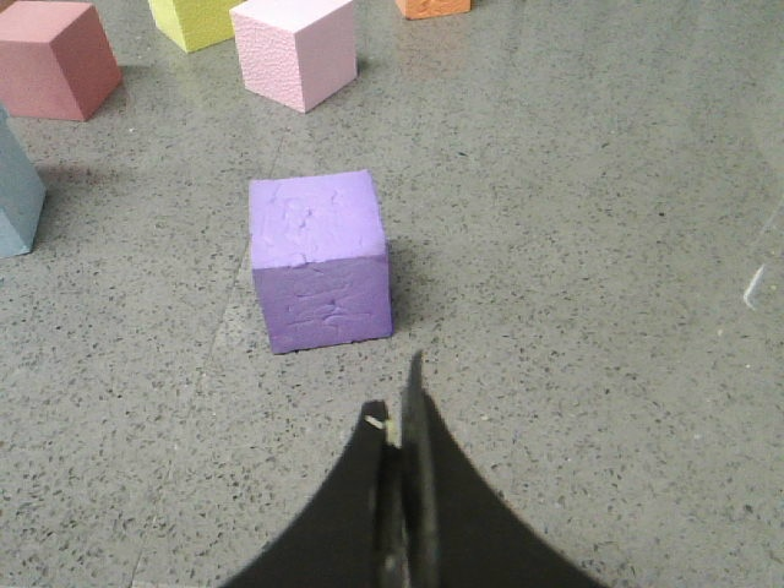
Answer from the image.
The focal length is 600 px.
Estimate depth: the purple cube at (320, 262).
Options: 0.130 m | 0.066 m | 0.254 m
0.254 m
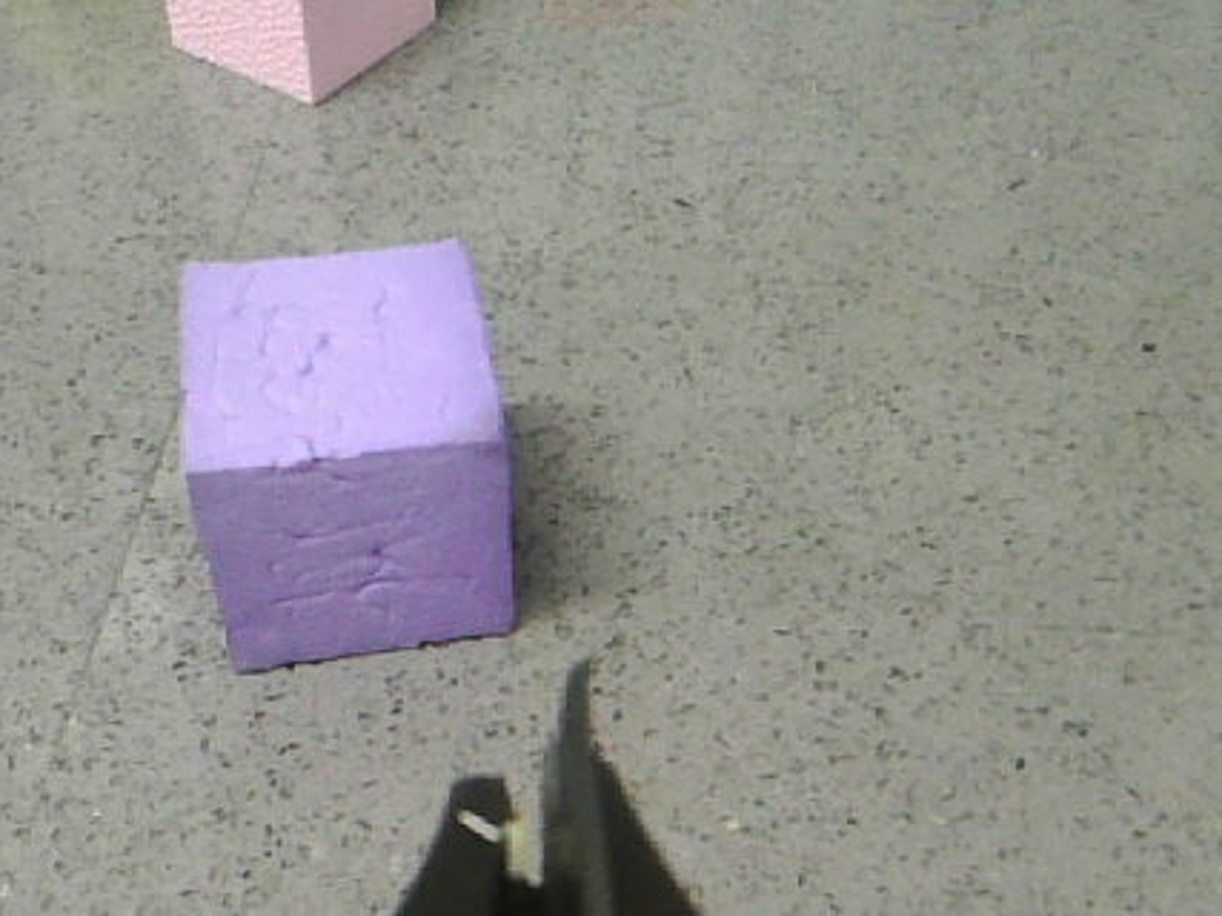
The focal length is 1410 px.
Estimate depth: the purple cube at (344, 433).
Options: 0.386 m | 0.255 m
0.255 m
